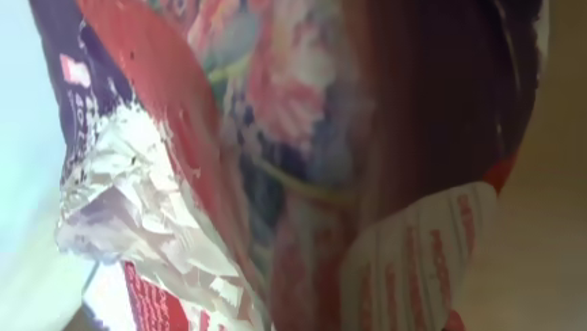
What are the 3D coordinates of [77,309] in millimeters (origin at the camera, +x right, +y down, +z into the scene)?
(-292, 197, 639)

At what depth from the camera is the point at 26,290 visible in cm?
51.3

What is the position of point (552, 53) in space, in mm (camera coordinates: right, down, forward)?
(144, -62, 227)

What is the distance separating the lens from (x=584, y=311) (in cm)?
22.8

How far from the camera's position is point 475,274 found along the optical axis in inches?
10.53

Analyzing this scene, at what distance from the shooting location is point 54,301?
575 mm

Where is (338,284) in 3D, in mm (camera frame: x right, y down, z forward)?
(7, 17, 64)

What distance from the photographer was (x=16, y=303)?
1.720 ft

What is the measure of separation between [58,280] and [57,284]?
0.012 metres

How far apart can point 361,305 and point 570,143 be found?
0.217 metres

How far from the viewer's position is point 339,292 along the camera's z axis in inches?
2.51

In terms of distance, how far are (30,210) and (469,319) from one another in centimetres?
36.2

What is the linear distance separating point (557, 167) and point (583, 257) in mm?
50

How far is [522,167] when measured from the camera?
0.798 ft

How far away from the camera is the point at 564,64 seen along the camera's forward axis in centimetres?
22.4

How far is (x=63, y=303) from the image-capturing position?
59.2 centimetres
